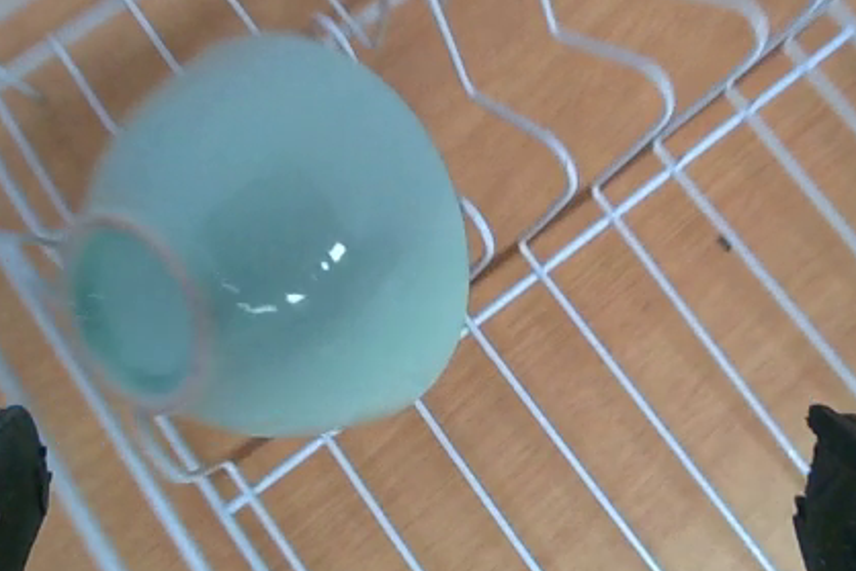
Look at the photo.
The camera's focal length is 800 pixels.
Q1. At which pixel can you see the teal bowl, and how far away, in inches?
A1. (263, 262), 7.4 inches

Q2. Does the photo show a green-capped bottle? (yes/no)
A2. no

